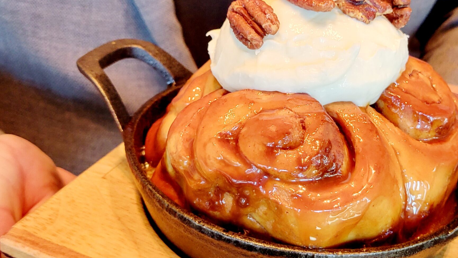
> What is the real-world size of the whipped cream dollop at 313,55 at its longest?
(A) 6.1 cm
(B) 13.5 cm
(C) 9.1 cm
(C)
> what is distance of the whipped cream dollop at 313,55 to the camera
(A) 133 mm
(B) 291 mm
(B)
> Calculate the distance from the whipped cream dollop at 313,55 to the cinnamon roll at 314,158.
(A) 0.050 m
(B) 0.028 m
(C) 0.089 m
(A)
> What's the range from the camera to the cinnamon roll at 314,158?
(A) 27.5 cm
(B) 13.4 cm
(A)
